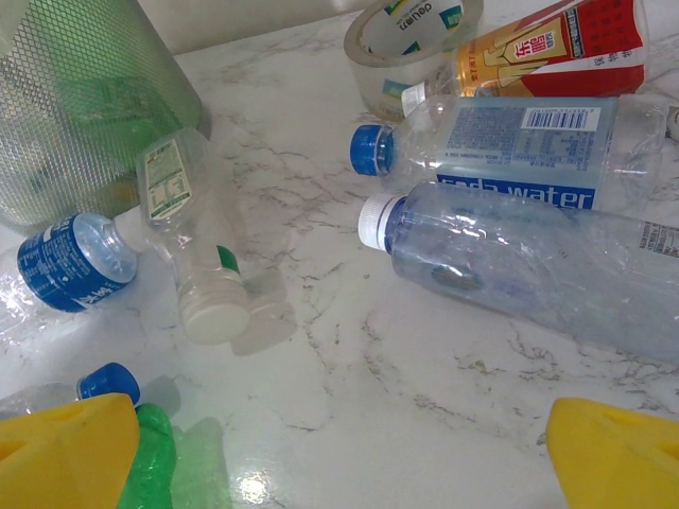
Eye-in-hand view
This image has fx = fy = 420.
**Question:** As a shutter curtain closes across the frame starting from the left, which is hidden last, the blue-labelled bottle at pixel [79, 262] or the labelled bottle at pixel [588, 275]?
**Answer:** the labelled bottle

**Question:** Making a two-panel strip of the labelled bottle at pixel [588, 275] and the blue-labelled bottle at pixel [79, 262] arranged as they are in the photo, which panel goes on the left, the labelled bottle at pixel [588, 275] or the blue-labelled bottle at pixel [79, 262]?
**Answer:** the blue-labelled bottle

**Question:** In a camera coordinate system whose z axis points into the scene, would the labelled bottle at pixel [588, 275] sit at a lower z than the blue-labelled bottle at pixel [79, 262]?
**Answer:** yes

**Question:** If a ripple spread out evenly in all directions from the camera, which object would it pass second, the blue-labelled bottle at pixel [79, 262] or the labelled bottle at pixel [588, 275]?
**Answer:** the blue-labelled bottle

